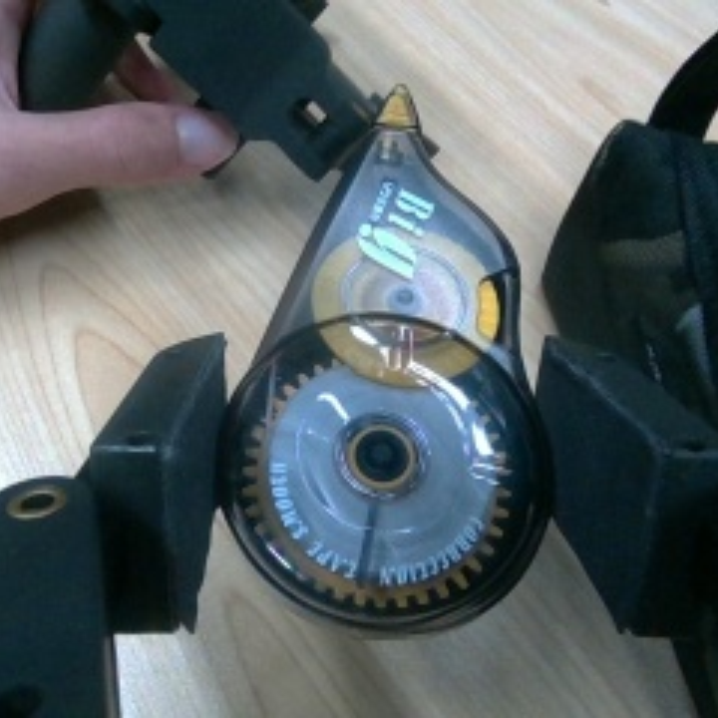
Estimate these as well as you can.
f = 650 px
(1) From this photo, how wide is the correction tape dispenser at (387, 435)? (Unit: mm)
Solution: 43mm
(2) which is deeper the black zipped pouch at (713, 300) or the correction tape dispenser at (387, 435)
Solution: the black zipped pouch
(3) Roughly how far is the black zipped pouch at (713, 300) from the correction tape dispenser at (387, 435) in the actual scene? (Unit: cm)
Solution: 7.8cm
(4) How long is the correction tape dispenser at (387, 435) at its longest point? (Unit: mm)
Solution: 67mm
